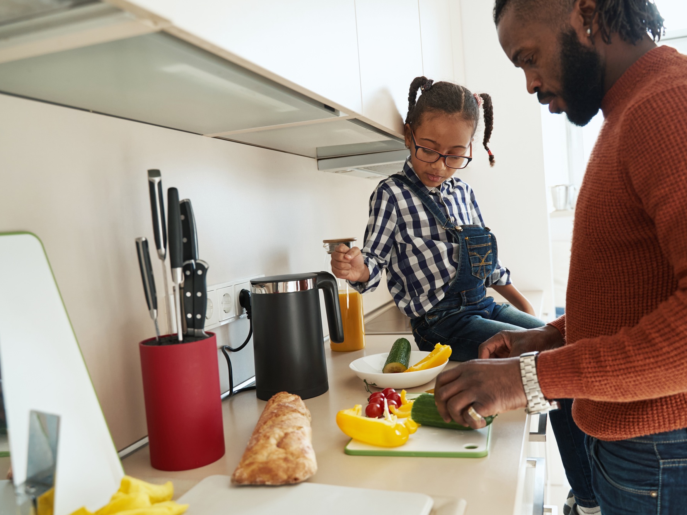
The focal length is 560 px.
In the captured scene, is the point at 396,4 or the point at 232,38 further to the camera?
the point at 396,4

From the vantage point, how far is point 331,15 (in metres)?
0.89

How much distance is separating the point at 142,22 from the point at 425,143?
953 mm

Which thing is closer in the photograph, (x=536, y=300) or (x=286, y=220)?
(x=286, y=220)

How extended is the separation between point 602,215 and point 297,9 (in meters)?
0.49

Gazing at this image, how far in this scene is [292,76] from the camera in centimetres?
74

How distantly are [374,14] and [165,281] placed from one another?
703 millimetres

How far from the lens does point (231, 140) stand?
121 cm

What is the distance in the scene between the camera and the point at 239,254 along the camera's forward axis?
3.99 ft

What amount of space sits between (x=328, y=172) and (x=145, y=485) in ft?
3.92

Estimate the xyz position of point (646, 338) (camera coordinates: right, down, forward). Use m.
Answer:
(0.32, 0.08, 0.58)

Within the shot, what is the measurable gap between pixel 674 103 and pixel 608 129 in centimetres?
14

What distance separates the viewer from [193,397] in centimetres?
75

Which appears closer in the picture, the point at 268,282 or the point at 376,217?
the point at 268,282

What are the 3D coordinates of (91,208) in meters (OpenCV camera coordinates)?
(-0.37, -0.07, 0.83)

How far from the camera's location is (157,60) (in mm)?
611

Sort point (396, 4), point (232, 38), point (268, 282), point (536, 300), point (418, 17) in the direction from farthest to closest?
point (536, 300) > point (418, 17) > point (396, 4) > point (268, 282) > point (232, 38)

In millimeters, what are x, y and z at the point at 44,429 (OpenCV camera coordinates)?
(-336, 193, 631)

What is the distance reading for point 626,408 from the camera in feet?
2.25

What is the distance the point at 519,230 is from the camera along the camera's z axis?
2288 mm

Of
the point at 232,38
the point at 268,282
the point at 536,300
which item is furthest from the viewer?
the point at 536,300

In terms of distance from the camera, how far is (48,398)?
647mm

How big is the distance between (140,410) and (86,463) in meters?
0.24
